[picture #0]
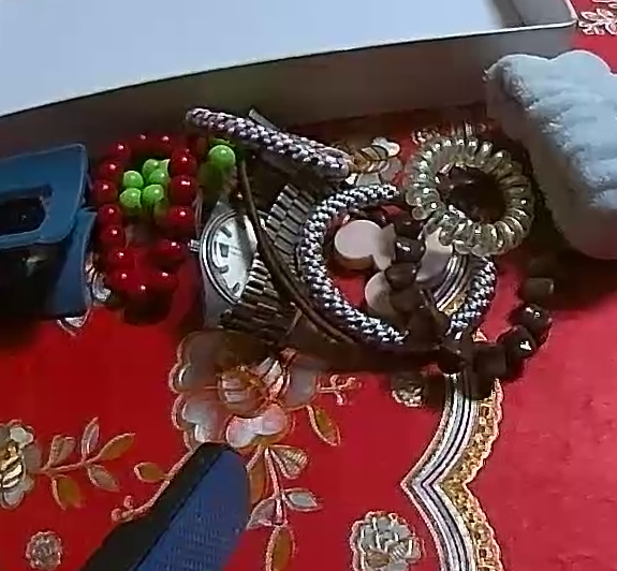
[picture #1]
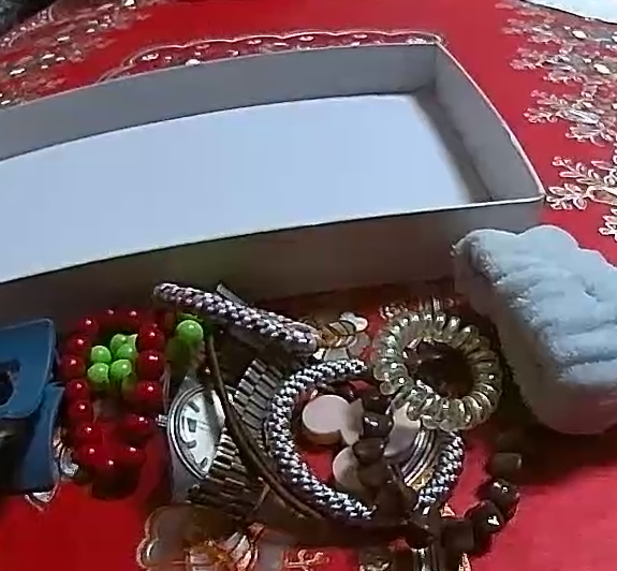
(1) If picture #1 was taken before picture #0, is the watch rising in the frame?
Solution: yes
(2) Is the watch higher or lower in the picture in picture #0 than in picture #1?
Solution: higher
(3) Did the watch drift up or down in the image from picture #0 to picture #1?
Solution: down
